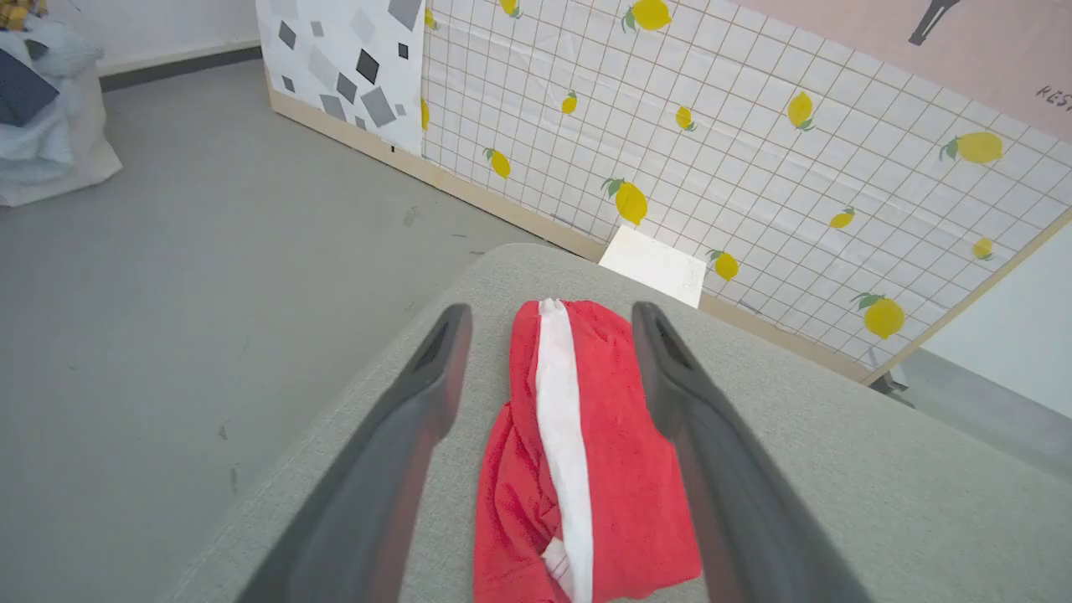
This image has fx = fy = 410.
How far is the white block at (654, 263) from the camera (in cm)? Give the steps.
Real size ~ 21.7 cm
Edges: (610, 243), (702, 285)
Apparent size = sqrt((702 - 610)**2 + (285 - 243)**2) = 101 px
Distance from the camera = focal length * real size / apparent size = 410 * 21.7 / 101 = 88.1 cm
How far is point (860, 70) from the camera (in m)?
0.63
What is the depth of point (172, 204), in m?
0.91
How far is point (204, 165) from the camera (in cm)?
103.2
